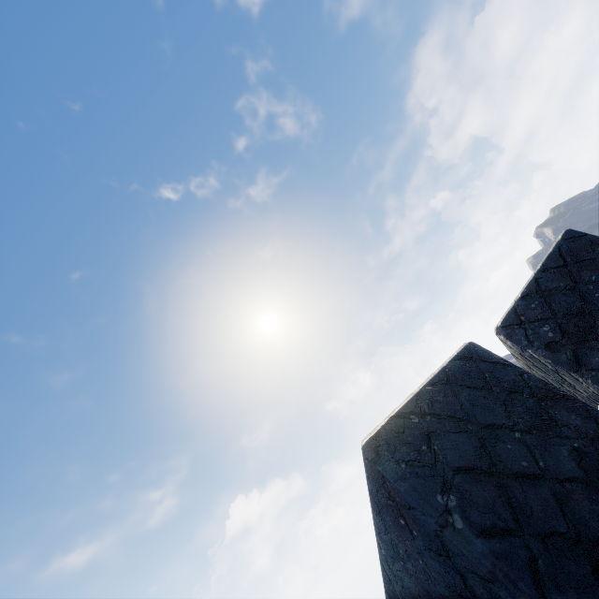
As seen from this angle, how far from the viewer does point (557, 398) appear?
73.9 inches

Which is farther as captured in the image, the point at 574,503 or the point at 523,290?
the point at 523,290

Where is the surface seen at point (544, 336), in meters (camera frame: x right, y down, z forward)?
(2.36, 0.36, 2.89)

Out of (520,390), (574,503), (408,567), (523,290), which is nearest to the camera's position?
(574,503)

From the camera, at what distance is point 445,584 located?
4.47 ft

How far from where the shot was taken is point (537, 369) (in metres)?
3.24

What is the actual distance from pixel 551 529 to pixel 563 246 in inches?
114

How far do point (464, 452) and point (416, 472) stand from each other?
30 centimetres

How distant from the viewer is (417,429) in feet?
5.30

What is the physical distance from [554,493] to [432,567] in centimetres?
66

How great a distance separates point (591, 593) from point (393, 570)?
89 centimetres

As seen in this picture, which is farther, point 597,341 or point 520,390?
point 597,341

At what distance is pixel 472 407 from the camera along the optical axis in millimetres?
1764

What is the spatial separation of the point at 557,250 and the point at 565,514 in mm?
2741

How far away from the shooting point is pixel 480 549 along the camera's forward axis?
119 cm

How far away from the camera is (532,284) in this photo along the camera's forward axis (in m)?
3.10

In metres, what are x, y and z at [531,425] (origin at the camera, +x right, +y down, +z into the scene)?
(1.31, 0.71, 1.69)

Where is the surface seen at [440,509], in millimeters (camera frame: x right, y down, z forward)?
(610, 911, 1298)

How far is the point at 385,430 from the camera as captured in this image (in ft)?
5.24

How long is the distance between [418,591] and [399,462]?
2.37 feet

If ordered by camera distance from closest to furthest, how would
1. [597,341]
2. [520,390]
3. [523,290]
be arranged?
[520,390]
[597,341]
[523,290]

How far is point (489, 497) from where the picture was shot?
136 cm

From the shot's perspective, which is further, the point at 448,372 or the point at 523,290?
the point at 523,290
